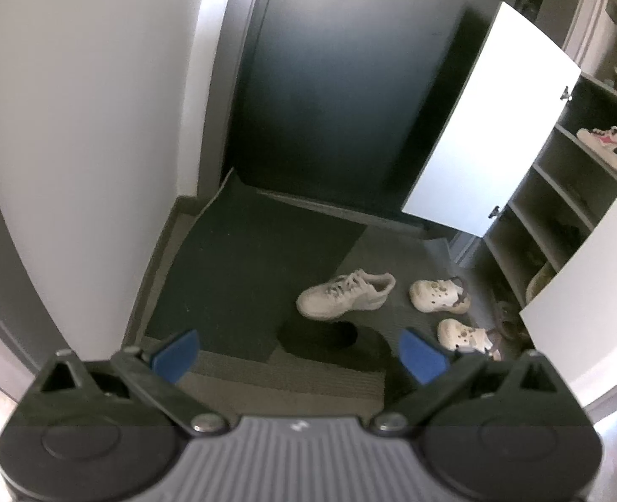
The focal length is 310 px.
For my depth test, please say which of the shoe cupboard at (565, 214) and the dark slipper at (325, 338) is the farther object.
The shoe cupboard.

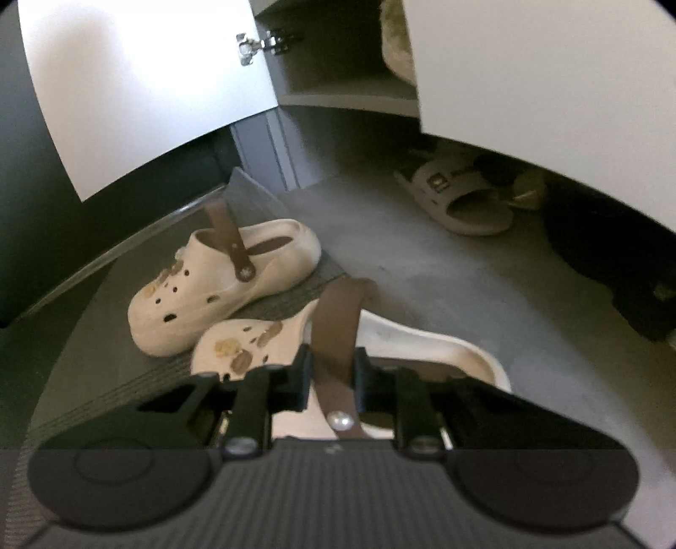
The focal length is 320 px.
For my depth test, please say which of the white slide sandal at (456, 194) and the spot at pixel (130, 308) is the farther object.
The white slide sandal at (456, 194).

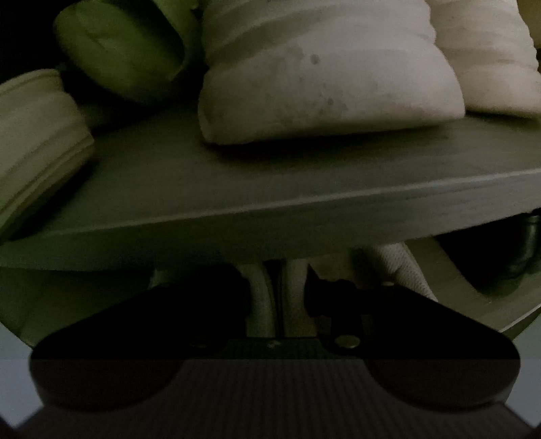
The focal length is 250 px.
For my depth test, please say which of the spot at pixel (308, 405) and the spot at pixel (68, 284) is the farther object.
The spot at pixel (68, 284).

